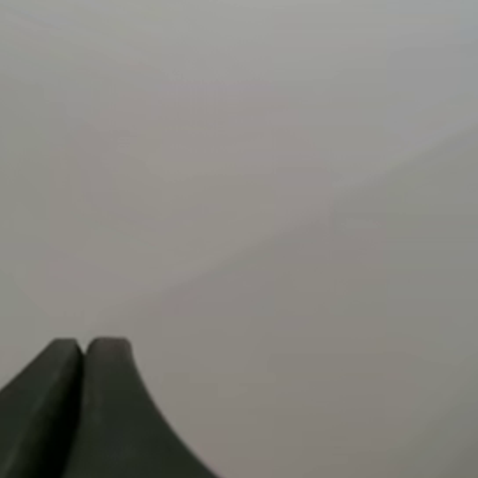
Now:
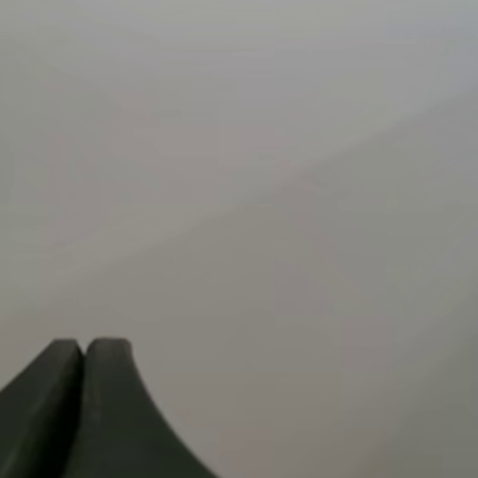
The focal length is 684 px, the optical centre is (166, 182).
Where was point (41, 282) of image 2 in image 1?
[82, 317]
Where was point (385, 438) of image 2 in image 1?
[446, 470]
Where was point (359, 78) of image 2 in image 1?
[404, 97]
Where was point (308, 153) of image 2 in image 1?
[353, 177]
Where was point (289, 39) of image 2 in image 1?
[329, 60]
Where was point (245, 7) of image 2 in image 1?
[282, 30]
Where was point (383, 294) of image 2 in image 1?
[438, 320]
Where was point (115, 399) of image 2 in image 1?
on the gripper
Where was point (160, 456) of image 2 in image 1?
on the gripper
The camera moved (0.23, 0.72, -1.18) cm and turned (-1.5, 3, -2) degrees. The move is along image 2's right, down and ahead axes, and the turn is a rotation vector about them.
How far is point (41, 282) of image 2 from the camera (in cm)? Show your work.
In image 1: (82, 317)
Lens distortion: small
Corrected for the turn = (82, 317) rotated by (1.5, -3, 2) degrees = (41, 296)
Shift in y = 296 − 282 = 14 px
Pixels from centre = 296 − 182 = 114 px
Depth = (focal length × move down − pixels from centre × move ahead) ÷ shift = (684 × 0.72 − 114 × (-1.18)) ÷ 14 = (492.48 − (-134.52)) ÷ 14 = 627 ÷ 14 = 44.8 cm
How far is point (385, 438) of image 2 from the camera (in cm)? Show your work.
In image 1: (446, 470)
Lens distortion: small
Corrected for the turn = (446, 470) rotated by (1.5, -3, 2) degrees = (393, 453)
Shift in y = 453 − 438 = 15 px
Pixels from centre = 453 − 182 = 271 px
Depth = (focal length × move down − pixels from centre × move ahead) ÷ shift = (684 × 0.72 − 271 × (-1.18)) ÷ 15 = (492.48 − (-319.78)) ÷ 15 = 812.26 ÷ 15 = 54.2 cm
